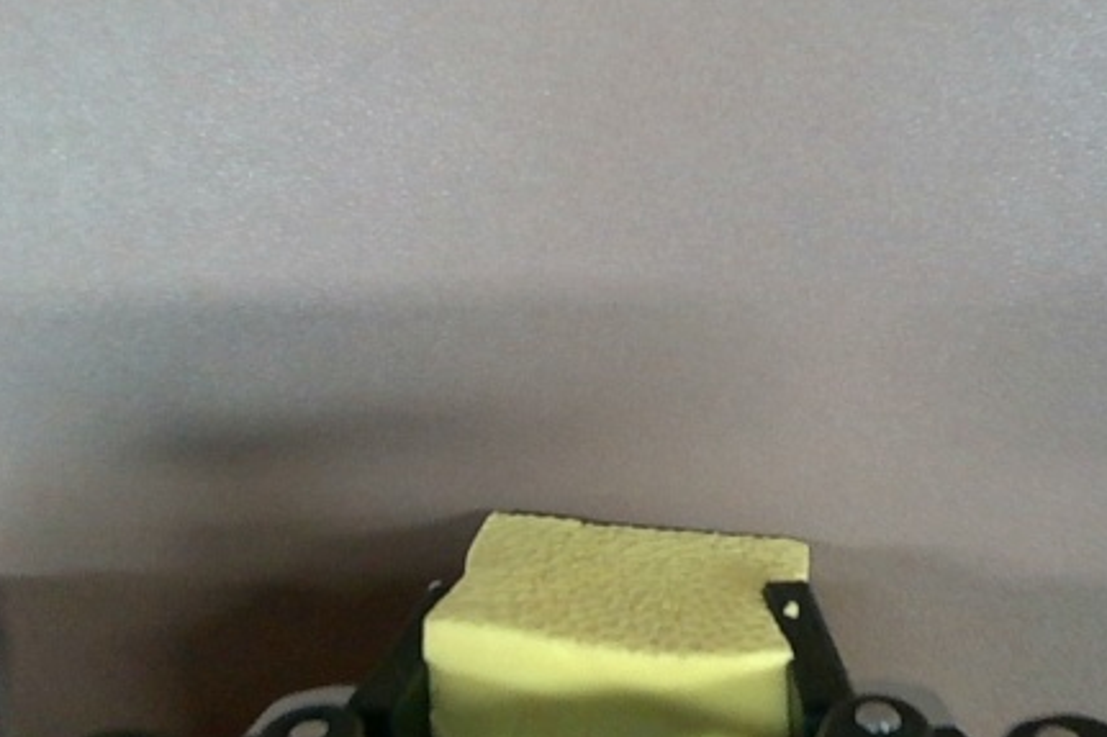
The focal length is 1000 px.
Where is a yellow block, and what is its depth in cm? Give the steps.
Position in the image: (610, 663)
Edge pixels: (431, 692), (787, 715)
Size in the image = √((787 − 431)² + (715 − 692)²) = 357 px
Real size ≈ 4.7 cm
Depth = focal length × real size ÷ size in the image = 1000 × 4.7 ÷ 357 = 13.2 cm
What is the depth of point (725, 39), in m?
0.186
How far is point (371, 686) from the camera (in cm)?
12.6
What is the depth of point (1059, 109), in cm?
18.1
